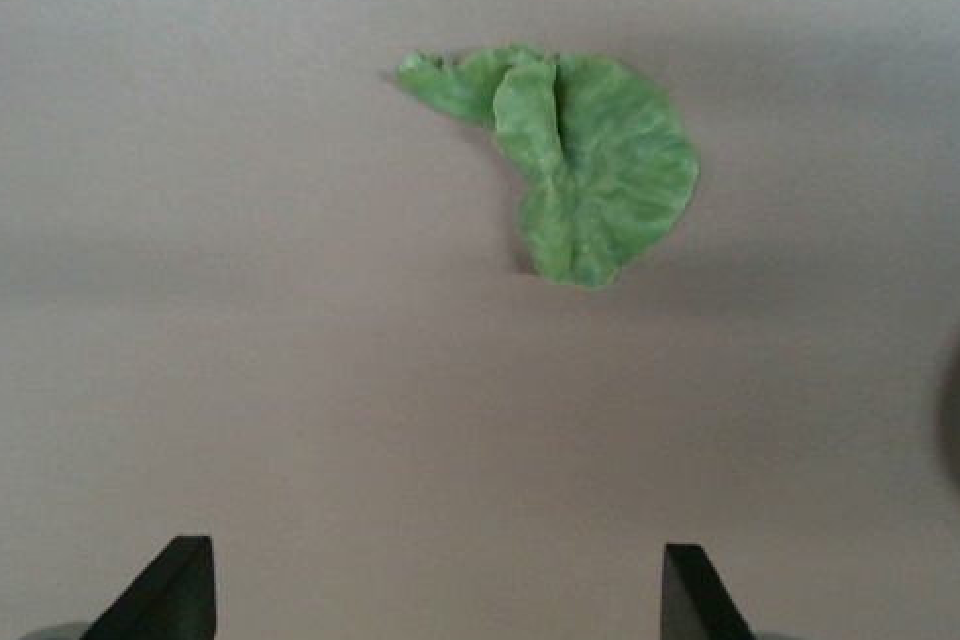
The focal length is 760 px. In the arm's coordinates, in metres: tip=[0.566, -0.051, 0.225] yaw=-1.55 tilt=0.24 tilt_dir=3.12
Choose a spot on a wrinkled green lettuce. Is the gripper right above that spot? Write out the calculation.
Wrinkled green lettuce: at (595, 142)
Spot straight below the gripper: (470, 266)
Error right in the image ≈ 0.060 m
Error up in the image ≈ 0.062 m
Image right, in the arm's axes = (cos(yaw), sin(yaw)) = (cos(-1.55), sin(-1.55)) = (0.021, -1.000)
Image up, in the arm's axes = (-sin(yaw), cos(yaw)) = (1.000, 0.021)
Move = error right × image right + error up × image up = 0.060 × (0.021, -1.000) + 0.062 × (1.000, 0.021) = (0.063, -0.059) m
Target = tip + move = (0.566, -0.051) + (0.063, -0.059) = (0.629, -0.110) m
Distance to move = √(0.063² + (-0.059)²) = 0.086 m
Lined up (within 0.02 m)? 0.086 ≥ 0.02, so no
